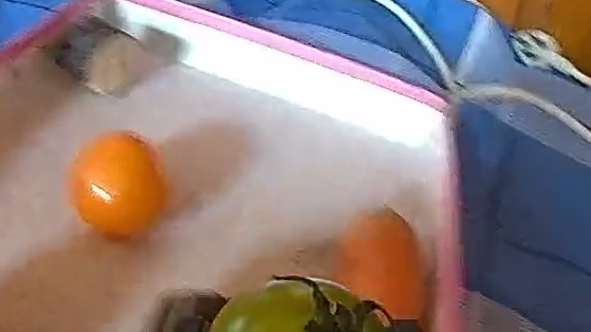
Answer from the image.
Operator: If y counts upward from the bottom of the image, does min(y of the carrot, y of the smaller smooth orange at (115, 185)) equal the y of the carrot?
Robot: yes
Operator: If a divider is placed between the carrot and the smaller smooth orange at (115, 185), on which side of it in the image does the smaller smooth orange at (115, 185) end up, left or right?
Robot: left
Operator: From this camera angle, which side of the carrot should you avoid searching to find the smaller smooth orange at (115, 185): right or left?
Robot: right
